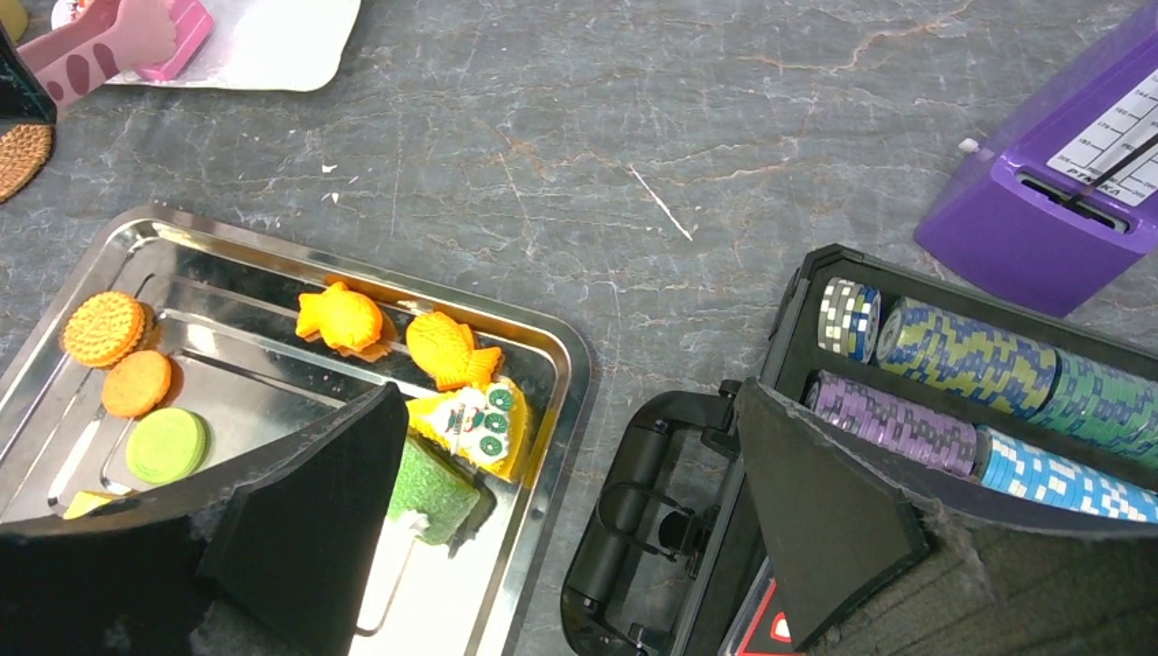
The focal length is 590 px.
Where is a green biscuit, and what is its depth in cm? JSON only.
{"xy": [167, 444], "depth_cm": 34.0}
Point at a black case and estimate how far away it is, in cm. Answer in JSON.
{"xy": [654, 477], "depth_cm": 30.4}
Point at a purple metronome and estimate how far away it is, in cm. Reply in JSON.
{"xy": [1052, 205], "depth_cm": 29.2}
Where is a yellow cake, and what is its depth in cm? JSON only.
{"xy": [471, 417], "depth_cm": 29.9}
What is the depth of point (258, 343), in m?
0.369
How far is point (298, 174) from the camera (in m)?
0.410
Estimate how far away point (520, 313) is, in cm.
34.9
